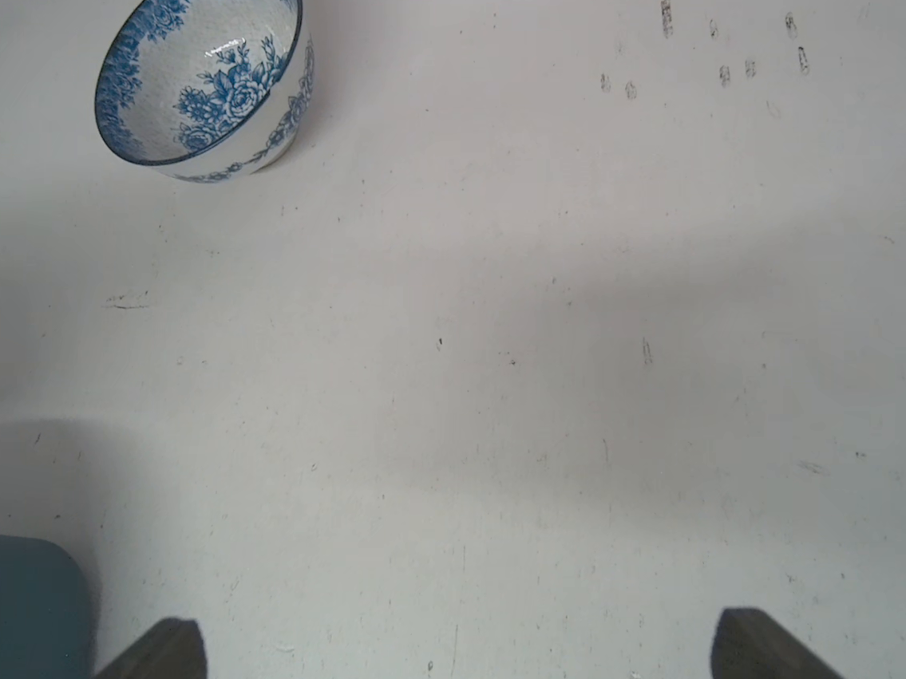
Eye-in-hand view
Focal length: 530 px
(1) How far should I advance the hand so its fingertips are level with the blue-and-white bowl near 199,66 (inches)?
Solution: approximately 11.0 in
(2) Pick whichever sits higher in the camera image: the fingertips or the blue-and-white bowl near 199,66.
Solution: the blue-and-white bowl near 199,66
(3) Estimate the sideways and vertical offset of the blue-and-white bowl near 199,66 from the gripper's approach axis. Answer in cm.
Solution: left by 13.6 cm, up by 7.6 cm
